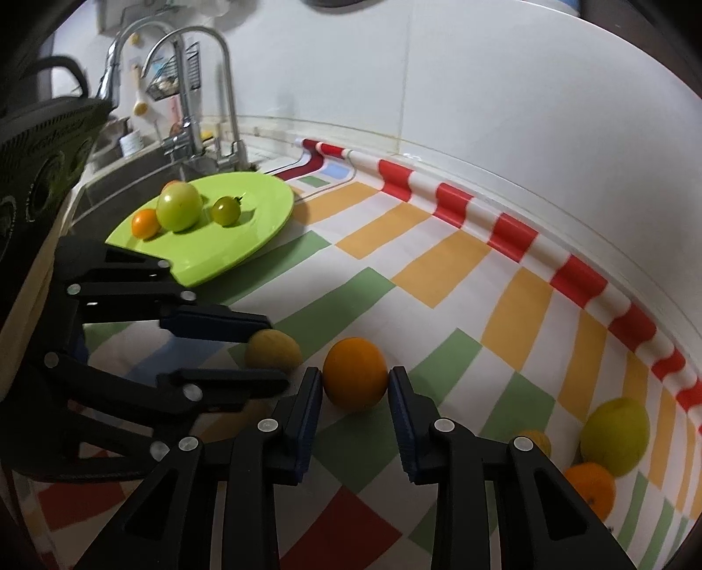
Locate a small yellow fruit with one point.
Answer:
[535, 441]

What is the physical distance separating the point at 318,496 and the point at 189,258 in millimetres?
200

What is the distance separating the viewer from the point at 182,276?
0.170 meters

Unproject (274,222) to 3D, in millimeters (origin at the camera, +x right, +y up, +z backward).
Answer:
(-65, 64, -205)

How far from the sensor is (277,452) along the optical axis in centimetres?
7.0

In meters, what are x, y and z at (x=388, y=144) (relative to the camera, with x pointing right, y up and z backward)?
(0.038, 0.179, -0.269)

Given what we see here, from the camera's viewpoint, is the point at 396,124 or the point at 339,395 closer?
the point at 339,395

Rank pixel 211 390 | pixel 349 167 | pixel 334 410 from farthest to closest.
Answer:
pixel 349 167, pixel 334 410, pixel 211 390

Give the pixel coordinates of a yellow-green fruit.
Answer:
(621, 436)

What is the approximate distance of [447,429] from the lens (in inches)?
2.91

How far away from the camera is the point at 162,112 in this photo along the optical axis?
66.2 cm

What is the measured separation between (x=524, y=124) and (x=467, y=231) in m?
0.120

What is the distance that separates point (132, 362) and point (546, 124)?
356mm

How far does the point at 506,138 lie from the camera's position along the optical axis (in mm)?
177

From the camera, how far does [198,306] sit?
0.382 feet

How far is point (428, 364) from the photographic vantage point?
0.482ft

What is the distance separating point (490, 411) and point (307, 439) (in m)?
0.102

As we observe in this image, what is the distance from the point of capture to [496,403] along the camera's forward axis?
5.10 inches

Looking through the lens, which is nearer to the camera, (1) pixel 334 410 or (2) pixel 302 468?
(2) pixel 302 468
